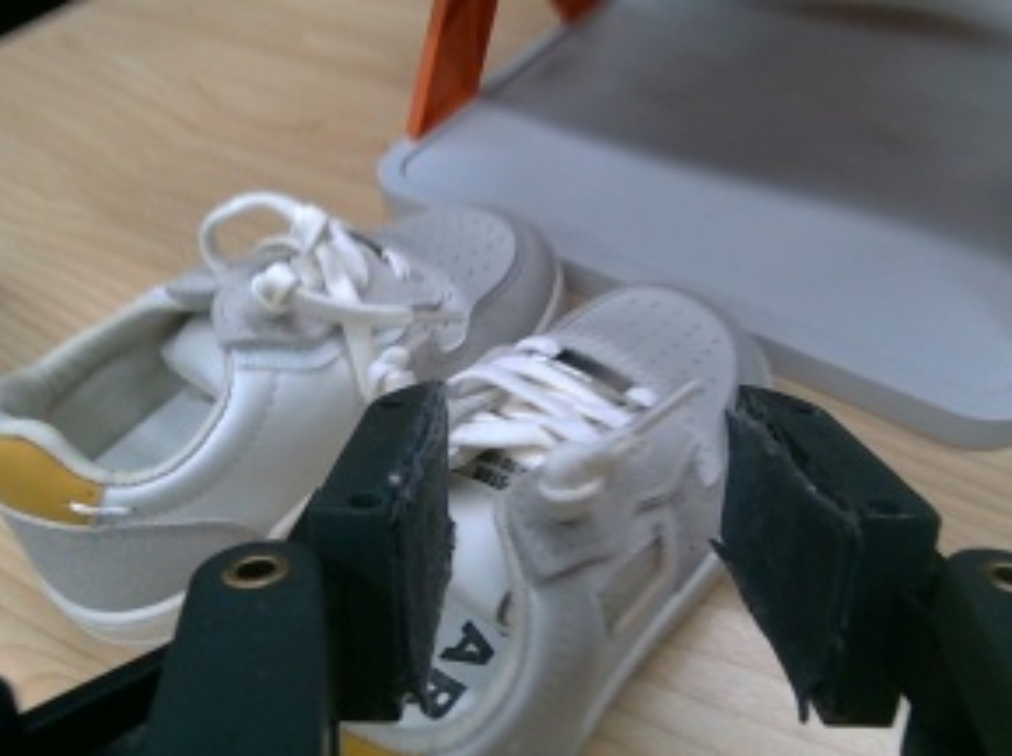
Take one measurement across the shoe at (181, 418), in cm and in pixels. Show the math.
Real span ≈ 13.6 cm
Endpoints: (25, 549), (432, 211)
Span in pixels = √((432 − 25)² + (549 − 211)²) = 529 px
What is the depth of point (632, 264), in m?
0.247
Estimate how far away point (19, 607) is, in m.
0.202
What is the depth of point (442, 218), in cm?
22.5
